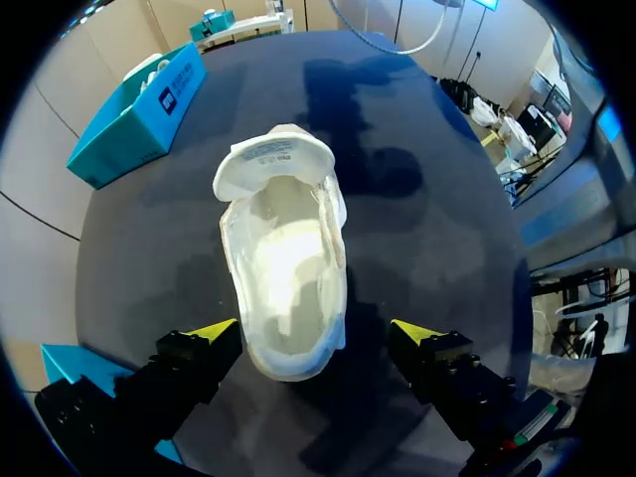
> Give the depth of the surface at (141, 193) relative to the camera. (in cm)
29.3
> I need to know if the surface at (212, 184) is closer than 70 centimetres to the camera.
Yes
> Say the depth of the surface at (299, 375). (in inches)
4.6
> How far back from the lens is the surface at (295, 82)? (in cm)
36.0
